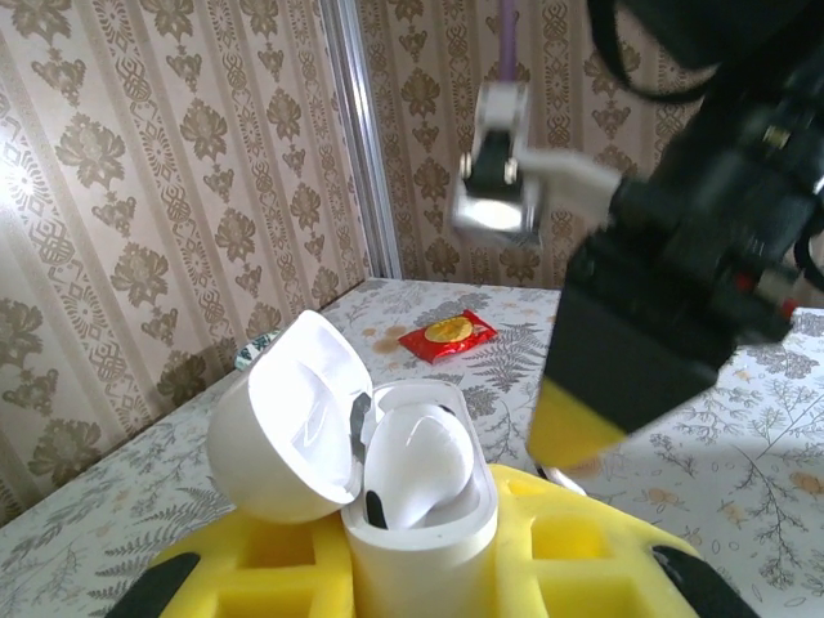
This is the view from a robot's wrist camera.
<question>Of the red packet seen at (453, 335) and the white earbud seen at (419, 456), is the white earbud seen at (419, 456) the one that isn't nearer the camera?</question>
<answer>No</answer>
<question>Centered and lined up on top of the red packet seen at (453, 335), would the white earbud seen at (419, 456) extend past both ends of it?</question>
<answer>No</answer>
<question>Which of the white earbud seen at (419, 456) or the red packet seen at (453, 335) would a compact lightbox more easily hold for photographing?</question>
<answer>The white earbud</answer>
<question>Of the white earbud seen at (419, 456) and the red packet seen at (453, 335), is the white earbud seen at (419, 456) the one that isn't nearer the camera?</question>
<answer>No</answer>
